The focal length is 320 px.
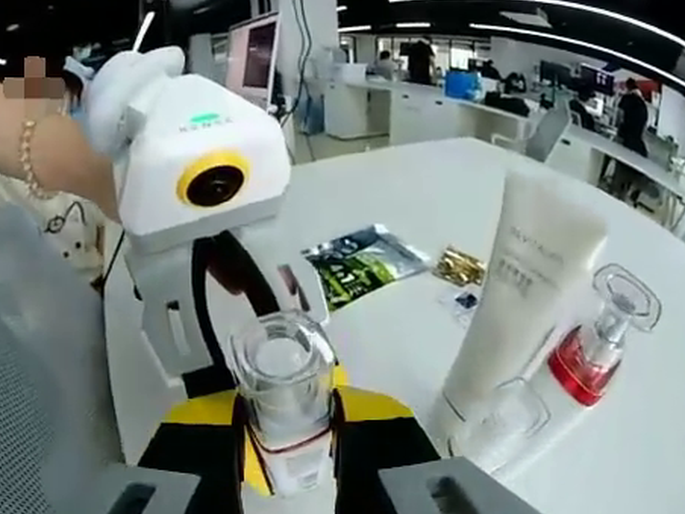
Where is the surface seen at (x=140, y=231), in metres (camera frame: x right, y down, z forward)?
(-0.078, -0.010, 0.107)

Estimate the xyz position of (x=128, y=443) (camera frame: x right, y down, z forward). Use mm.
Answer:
(-160, 150, 178)

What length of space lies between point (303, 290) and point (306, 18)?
4.582 meters

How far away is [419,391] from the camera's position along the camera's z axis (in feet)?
0.811

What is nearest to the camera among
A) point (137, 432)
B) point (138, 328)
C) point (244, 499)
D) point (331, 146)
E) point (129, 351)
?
point (244, 499)

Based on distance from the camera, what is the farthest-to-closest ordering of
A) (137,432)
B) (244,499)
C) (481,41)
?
(481,41) > (137,432) > (244,499)

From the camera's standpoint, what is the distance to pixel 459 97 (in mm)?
2361

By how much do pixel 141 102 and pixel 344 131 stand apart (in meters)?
3.795

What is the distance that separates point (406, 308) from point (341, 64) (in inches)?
146.50

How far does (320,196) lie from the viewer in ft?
1.859

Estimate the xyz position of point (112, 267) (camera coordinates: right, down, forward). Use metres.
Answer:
(-0.321, 0.017, 0.369)

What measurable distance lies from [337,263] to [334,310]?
0.083 m

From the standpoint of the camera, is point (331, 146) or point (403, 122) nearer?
point (403, 122)

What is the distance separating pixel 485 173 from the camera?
727 millimetres

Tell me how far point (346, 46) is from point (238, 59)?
15.678ft

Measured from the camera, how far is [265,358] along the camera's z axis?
0.092m

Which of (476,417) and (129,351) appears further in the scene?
(129,351)

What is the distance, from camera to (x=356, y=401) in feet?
0.331

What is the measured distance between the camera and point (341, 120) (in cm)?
352.5

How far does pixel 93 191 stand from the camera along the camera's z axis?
0.163m

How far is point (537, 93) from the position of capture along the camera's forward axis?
3.730m

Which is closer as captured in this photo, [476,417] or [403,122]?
[476,417]

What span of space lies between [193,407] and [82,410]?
8.32 inches
